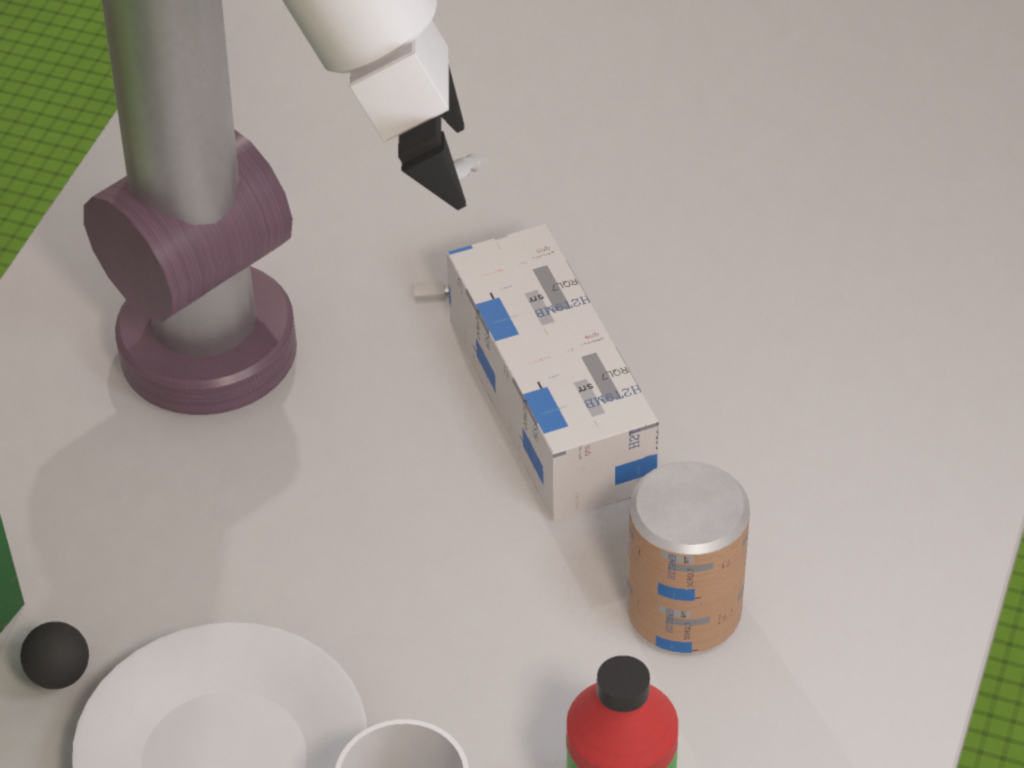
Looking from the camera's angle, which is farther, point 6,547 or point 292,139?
point 292,139

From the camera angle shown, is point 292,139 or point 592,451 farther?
point 292,139

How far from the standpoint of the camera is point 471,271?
1.724 meters

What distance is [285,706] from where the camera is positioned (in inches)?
61.52

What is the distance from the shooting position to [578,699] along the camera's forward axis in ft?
4.700

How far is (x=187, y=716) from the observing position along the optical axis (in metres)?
1.560

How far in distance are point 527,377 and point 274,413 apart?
0.194 metres

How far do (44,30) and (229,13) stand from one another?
1421 mm

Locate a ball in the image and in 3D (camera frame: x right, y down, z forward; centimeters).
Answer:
(54, 655), at (-28.5, 16.9, 155.1)

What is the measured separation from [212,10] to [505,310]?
0.312 m

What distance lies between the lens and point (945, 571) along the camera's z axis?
1.630 metres

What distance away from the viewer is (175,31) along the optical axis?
1.502 metres

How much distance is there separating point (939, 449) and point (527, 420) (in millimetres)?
286

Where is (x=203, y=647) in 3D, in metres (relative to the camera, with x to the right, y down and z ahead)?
(-0.195, 0.167, 1.578)

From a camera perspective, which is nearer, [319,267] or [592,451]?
[592,451]

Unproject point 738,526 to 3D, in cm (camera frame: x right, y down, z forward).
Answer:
(13.8, 8.7, 151.9)

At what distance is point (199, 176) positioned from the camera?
1.600 m

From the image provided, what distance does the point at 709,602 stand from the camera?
1548 millimetres
